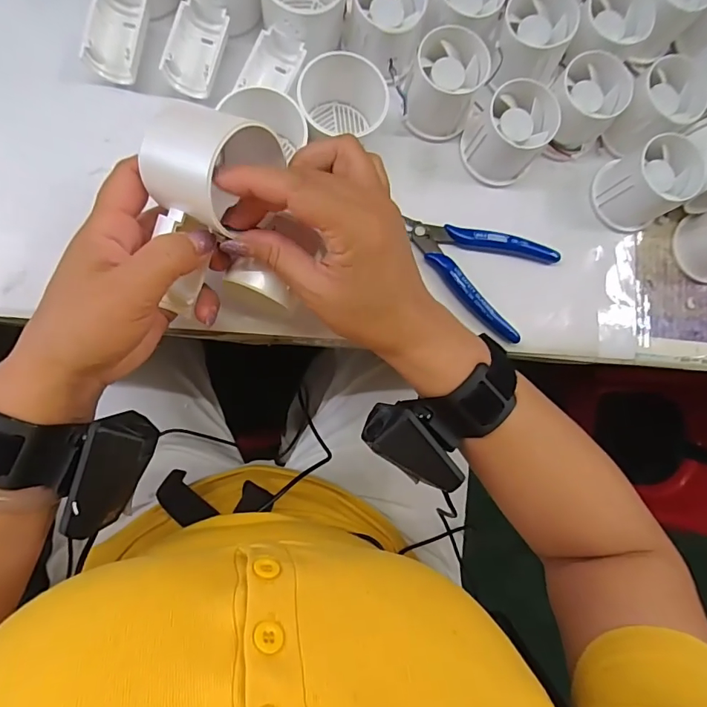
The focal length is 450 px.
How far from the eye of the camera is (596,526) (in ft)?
0.901

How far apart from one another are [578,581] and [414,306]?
0.206 meters

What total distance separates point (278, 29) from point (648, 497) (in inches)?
37.03

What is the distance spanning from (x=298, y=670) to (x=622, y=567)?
8.13 inches

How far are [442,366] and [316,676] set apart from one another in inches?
6.27

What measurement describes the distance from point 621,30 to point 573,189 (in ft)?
0.379

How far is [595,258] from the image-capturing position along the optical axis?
0.357 metres

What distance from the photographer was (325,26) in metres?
0.317

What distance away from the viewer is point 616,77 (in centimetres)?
32.3

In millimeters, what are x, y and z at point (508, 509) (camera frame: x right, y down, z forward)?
(106, 106, 307)

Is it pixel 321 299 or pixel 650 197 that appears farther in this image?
pixel 650 197

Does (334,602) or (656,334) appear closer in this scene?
(334,602)

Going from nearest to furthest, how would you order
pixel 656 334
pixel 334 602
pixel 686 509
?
pixel 334 602 → pixel 656 334 → pixel 686 509

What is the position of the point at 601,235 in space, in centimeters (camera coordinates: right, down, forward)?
(19.8, -9.4, 36.0)

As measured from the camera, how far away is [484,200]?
0.349 m

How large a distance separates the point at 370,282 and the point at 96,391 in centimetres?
16.3

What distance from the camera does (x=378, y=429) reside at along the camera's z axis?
0.266 metres

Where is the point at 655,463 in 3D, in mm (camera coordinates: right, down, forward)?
(550, 201, 819)

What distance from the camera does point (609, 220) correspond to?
359 millimetres

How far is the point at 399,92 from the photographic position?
0.339 m

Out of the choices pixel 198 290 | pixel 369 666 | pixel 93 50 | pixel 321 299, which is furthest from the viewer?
pixel 93 50

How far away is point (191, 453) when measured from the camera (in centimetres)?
48.8

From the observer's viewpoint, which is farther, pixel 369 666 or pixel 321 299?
pixel 321 299
